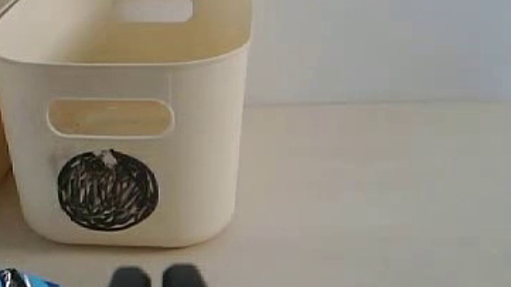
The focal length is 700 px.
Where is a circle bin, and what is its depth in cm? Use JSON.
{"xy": [145, 125], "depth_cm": 63.7}
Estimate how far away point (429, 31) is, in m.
0.653
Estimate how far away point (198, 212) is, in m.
0.474
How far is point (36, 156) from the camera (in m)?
0.458
